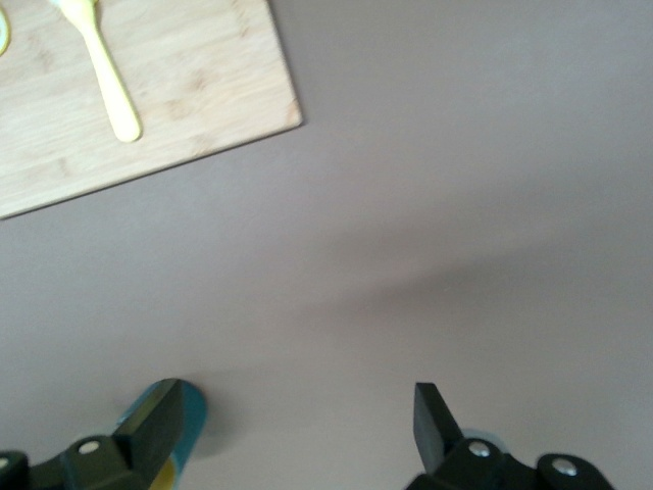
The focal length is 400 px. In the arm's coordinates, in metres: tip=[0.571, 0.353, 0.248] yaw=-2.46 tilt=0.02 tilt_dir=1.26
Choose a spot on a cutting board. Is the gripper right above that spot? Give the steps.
Cutting board: at (202, 68)
Going straight down, the gripper lands at: (321, 273)
Gap right in the picture: about -0.109 m
Gap up in the picture: about 0.199 m
Picture right, in the arm's axes = (cos(yaw), sin(yaw)) = (cos(-2.46), sin(-2.46)) = (-0.777, -0.630)
Picture up, in the arm's axes = (-sin(yaw), cos(yaw)) = (0.630, -0.777)
Move = gap right * picture right + gap up * picture up = -0.109 * (-0.777, -0.630) + 0.199 * (0.630, -0.777) = (0.210, -0.086) m
Goal = tip + move = (0.571, 0.353) + (0.210, -0.086) = (0.781, 0.267) m
Distance to move = sqrt(0.210^2 + (-0.086)^2) = 0.227 m
Lined up (within 0.02 m)? 0.227 >= 0.02, so no
